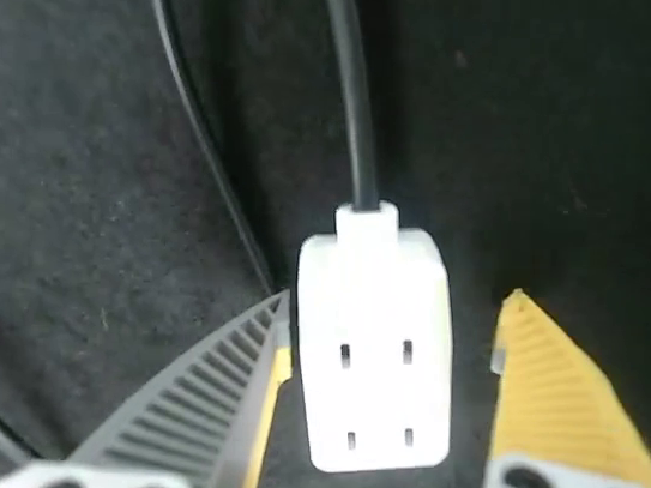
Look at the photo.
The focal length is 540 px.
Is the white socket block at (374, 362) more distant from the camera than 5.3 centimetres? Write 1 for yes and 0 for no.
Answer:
1
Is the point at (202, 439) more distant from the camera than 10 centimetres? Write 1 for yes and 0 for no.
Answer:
0
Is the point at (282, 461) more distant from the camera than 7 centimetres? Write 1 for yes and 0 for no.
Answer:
1
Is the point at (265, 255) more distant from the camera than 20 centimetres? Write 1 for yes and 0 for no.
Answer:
0
